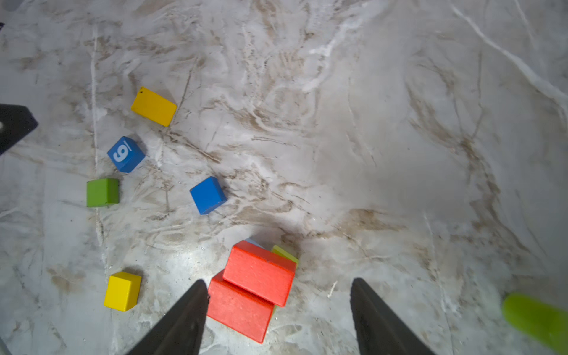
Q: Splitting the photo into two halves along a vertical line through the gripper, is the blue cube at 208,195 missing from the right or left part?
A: Right
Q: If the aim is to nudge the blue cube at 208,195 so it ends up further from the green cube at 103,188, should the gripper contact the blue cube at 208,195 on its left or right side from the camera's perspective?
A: Left
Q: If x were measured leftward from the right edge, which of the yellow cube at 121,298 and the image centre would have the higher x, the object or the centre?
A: The object
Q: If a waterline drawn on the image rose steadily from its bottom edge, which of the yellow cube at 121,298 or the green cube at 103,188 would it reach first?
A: The yellow cube
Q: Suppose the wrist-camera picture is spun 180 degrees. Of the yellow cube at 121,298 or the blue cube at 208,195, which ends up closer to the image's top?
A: The yellow cube
